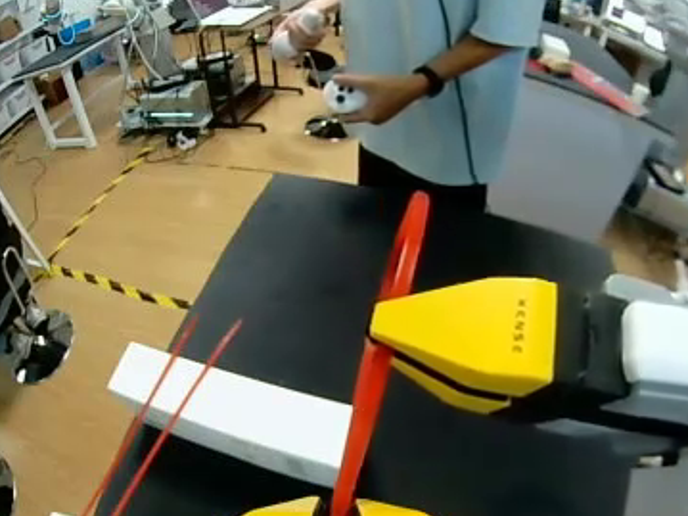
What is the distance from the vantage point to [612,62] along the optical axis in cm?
172.7

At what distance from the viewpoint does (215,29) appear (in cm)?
188.7

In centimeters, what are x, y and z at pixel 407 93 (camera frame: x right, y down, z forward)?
(9.4, -25.3, 57.6)

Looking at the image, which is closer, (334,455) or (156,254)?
(334,455)

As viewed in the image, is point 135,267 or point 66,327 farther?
point 135,267

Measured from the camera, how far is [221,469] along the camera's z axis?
41.2 centimetres

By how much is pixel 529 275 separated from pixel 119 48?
3.904 meters

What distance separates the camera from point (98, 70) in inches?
153.50

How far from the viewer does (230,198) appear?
200.0 centimetres

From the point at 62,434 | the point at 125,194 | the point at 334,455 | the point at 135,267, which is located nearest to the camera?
the point at 334,455

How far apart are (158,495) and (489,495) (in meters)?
0.396

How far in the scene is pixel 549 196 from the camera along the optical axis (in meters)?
1.679

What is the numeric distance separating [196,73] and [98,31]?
91.3 cm

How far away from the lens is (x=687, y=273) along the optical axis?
1.778m

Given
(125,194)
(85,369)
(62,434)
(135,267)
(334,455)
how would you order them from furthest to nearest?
(125,194), (135,267), (85,369), (62,434), (334,455)

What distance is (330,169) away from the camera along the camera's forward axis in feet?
7.115

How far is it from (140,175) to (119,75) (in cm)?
235.1

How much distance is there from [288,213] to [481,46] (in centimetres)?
43.8

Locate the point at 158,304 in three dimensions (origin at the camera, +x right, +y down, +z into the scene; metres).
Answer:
(-0.767, 0.169, 1.549)

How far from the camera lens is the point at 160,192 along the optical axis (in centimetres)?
206.0

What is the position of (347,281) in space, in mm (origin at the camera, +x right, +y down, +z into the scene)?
(6, 35, 611)

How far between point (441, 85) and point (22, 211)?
271.2cm
